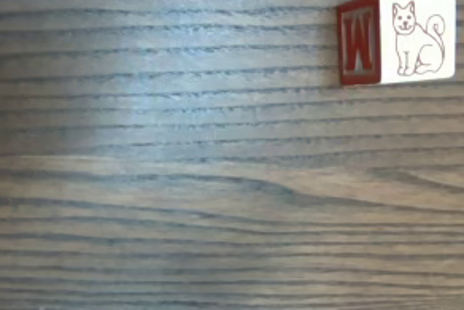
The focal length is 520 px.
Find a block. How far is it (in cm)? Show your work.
Pixel: (394, 23)
Edge pixels: (339, 39), (455, 34)
Span in the image = √((455 - 339)² + (39 - 34)²) = 116 px
True span ≈ 4.1 cm
Distance = focal length × true span / span in the image = 520 × 4.1 / 116 = 18.4 cm
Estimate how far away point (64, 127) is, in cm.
17.2
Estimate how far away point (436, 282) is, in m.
0.240
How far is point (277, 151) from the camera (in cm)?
19.9
